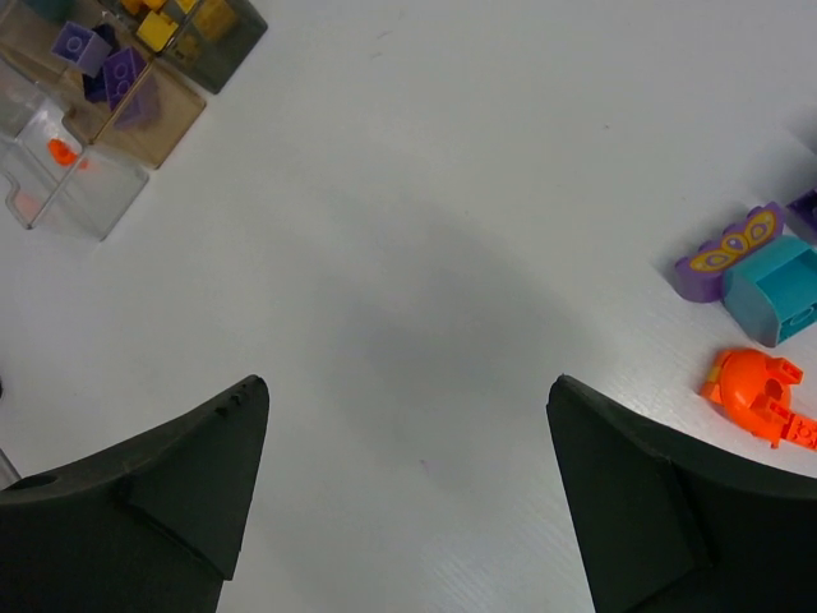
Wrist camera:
Prompt: In a Ken Burns effect going from the yellow lego at (157,28) to the orange lego at (747,382), does the view drift right or left?
A: left
B: right
Response: B

Prompt: If the orange lego at (747,382) were moved slightly rightward in the frame, would it get farther from the yellow lego at (157,28) in the image?
A: yes
B: no
Response: A

Prompt: Of the statements the yellow lego at (157,28) is nearer or the orange lego at (747,382) is nearer, regarding closeness to the lens, which one is an error?
A: the yellow lego is nearer
B: the orange lego is nearer
Response: A

Prompt: Making a collage where they overlap and the real depth order is kept, which of the orange lego at (747,382) or the yellow lego at (157,28) goes behind?
A: the orange lego
B: the yellow lego
Response: B

Prompt: Viewed upside down, would the orange lego at (747,382) look lower in the photo than the yellow lego at (157,28)?
A: no
B: yes
Response: A

